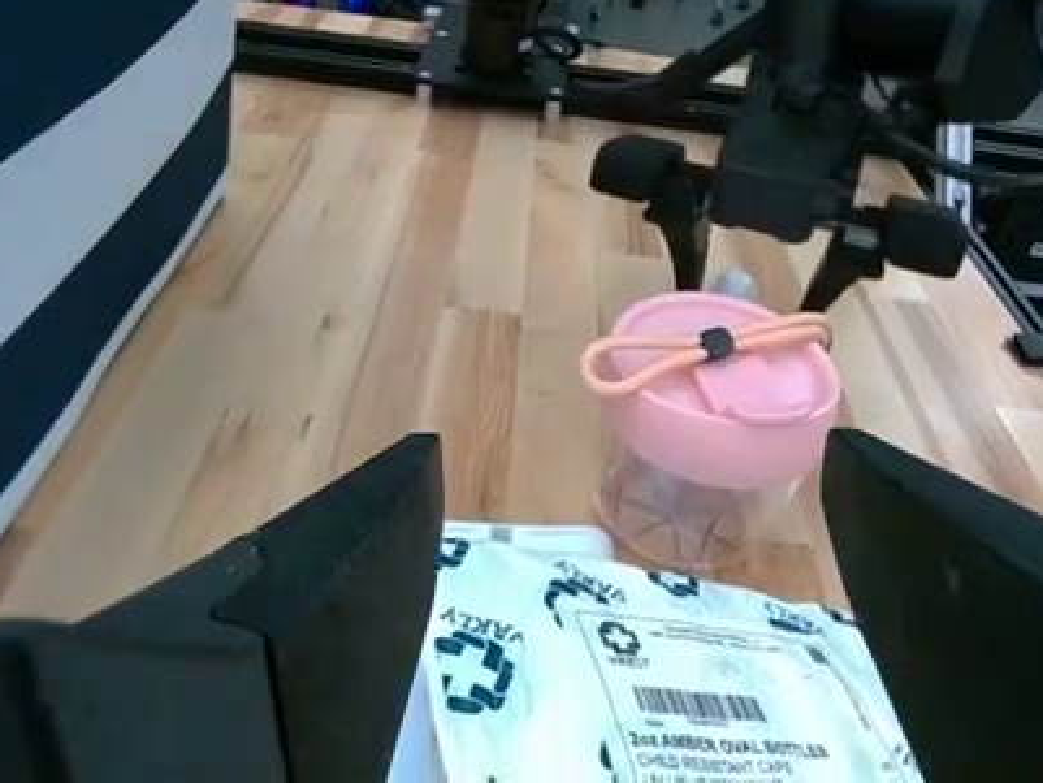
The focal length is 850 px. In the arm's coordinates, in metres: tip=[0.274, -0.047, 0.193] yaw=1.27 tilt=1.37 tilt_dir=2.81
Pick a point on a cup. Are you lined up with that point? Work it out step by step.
Cup: at (716, 407)
Where the gripper would land, going straight down: below the image
Gap right in the image ≈ 0.061 m
Gap up in the image ≈ 0.160 m
Image right, in the arm's axes = (cos(yaw), sin(yaw)) = (cos(1.27), sin(1.27)) = (0.296, 0.955)
Image up, in the arm's axes = (-sin(yaw), cos(yaw)) = (-0.955, 0.296)
Move = gap right × image right + gap up × image up = 0.061 × (0.296, 0.955) + 0.160 × (-0.955, 0.296) = (-0.135, 0.106) m
Target = tip + move = (0.274, -0.047) + (-0.135, 0.106) = (0.139, 0.059) m
Distance to move = √((-0.135)² + 0.106²) = 0.172 m
Lined up (within 0.02 m)? 0.172 ≥ 0.02, so no
